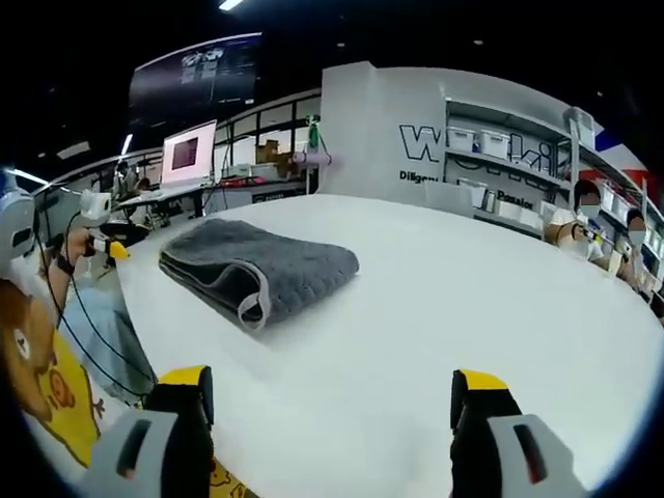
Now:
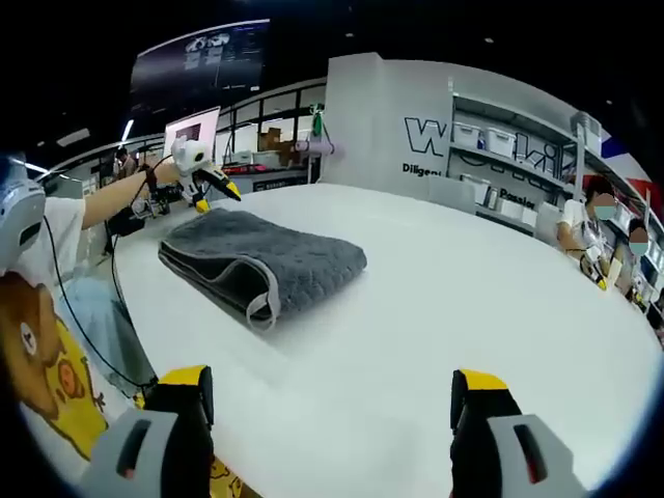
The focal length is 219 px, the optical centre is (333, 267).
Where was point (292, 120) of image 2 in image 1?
[288, 132]
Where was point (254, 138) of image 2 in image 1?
[252, 151]
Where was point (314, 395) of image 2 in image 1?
[307, 393]
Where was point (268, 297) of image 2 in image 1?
[259, 297]
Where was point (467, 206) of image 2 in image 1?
[464, 210]
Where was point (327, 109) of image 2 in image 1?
[323, 120]
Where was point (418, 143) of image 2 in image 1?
[414, 150]
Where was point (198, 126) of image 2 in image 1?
[196, 139]
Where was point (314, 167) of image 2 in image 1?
[313, 178]
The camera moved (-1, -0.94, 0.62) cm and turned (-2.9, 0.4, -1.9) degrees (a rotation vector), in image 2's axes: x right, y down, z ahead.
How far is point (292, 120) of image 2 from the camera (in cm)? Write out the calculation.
Match in image 1: (288, 132)
Lens distortion: too large to triangulate
Depth by eye ≈ 338.4 cm
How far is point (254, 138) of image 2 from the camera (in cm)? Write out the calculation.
Match in image 1: (252, 151)
Lens distortion: too large to triangulate
Depth by eye ≈ 393.4 cm
